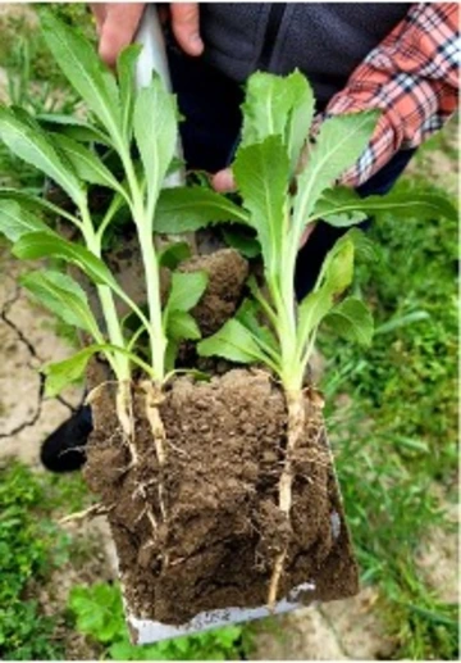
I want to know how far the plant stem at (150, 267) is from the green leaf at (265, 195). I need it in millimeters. They're about 102 mm apart.
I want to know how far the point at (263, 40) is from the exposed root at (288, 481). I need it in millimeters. They're about 438 mm apart.
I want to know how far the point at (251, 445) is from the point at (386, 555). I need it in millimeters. They're about 617 mm apart.
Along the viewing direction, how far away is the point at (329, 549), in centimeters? It's roughly 112.3 cm from the lens.
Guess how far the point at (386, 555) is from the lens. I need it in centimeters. Around 167.6 cm.
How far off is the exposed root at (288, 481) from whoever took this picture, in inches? That's 43.3 in.
